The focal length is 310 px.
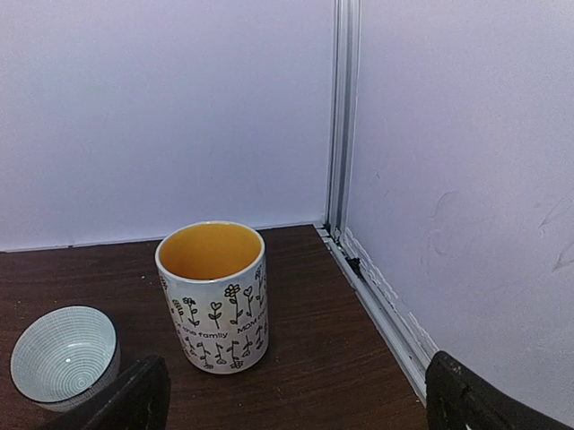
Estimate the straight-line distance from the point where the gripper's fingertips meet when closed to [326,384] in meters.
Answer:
0.19

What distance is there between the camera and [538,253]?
17.4 centimetres

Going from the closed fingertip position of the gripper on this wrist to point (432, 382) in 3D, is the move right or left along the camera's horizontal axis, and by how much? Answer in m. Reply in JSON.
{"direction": "right", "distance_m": 0.046}

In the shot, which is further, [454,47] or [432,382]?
[454,47]

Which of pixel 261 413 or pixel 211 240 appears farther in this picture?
pixel 211 240

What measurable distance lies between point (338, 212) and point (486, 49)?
0.38 m

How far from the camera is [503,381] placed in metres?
0.19

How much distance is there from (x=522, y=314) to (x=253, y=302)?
8.57 inches

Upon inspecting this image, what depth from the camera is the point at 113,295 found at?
0.34 m

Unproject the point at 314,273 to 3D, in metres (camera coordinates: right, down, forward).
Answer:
(0.031, 0.081, 0.399)

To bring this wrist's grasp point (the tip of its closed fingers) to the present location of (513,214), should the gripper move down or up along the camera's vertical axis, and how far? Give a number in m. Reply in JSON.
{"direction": "up", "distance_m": 0.053}

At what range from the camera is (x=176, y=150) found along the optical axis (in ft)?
1.46

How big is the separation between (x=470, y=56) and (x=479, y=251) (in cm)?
17.7

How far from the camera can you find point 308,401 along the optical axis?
9.05 inches

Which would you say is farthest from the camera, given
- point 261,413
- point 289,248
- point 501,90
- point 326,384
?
point 289,248

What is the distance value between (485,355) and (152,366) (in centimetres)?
27.5

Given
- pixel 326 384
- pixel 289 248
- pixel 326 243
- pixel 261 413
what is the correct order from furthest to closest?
pixel 326 243 → pixel 289 248 → pixel 326 384 → pixel 261 413

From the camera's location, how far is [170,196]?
47.0 centimetres

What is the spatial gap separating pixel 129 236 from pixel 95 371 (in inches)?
11.78

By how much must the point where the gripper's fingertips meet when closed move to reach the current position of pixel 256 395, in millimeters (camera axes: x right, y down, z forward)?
(-32, 106, 142)

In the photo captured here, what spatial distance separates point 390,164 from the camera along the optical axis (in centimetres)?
38.3

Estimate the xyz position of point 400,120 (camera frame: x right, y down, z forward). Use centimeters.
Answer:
(13.4, -11.4, 34.7)

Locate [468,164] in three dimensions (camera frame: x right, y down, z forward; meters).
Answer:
(0.162, -0.045, 0.244)

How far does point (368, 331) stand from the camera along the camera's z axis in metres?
0.30

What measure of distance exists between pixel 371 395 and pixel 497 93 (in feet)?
0.92

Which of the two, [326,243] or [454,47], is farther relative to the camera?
[326,243]

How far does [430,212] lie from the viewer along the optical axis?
1.012 ft
